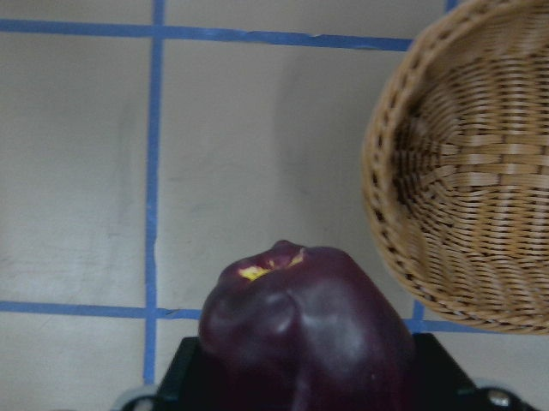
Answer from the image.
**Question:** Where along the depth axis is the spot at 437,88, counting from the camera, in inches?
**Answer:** Roughly 12.5 in.

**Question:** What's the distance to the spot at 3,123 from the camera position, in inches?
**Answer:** Roughly 13.1 in.

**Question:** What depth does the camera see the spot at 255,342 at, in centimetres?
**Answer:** Roughly 11.8 cm.

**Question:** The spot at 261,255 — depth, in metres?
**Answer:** Roughly 0.147 m.

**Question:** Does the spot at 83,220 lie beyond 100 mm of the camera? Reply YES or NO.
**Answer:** YES.

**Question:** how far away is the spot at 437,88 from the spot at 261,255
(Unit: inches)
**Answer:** Roughly 9.6 in.

